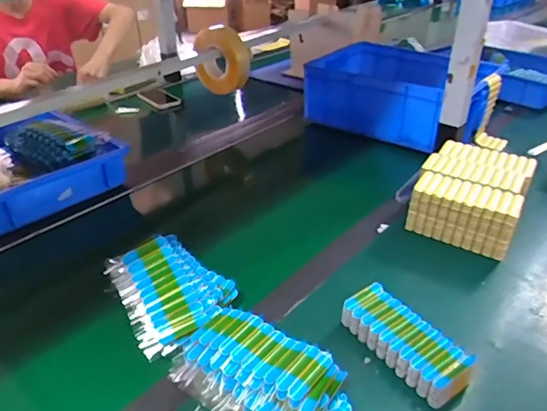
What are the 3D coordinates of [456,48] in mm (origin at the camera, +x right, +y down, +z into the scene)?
(338, -289, 837)

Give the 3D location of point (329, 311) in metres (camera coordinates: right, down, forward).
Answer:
(0.079, 0.147, 0.631)

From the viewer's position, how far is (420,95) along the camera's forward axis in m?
1.00

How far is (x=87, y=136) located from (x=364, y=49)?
0.84 metres

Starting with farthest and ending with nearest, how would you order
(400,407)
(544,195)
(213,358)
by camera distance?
(544,195), (400,407), (213,358)

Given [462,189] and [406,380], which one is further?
[462,189]

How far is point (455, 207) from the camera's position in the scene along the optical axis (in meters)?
0.72

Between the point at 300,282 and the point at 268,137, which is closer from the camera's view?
the point at 300,282

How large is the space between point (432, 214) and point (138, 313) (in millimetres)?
482

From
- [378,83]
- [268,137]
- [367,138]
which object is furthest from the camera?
[268,137]

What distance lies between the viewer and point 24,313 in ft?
2.86

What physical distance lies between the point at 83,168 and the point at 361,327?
0.57 meters

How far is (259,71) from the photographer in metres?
1.72

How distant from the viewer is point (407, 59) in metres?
1.30

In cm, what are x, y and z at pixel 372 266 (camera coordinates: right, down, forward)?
(15.4, 9.4, 70.3)

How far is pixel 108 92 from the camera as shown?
129.7cm

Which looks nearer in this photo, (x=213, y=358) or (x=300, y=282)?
(x=213, y=358)

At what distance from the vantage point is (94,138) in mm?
907

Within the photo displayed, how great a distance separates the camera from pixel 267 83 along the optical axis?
1.56m

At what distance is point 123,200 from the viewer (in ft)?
3.08

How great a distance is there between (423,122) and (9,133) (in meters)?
0.89

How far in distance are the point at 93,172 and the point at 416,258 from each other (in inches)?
23.41

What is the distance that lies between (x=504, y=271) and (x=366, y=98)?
54.4 centimetres
